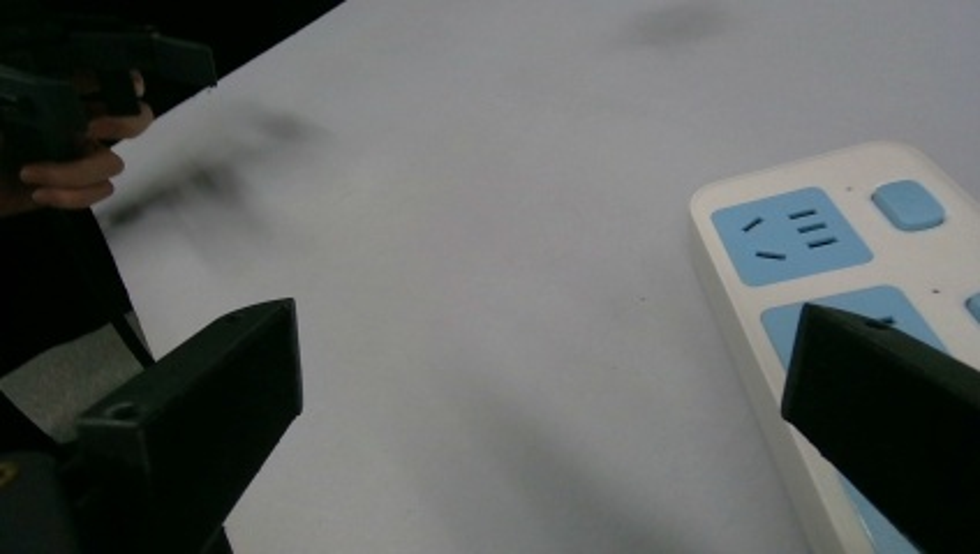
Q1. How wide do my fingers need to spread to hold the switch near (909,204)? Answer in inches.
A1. about 0.7 inches

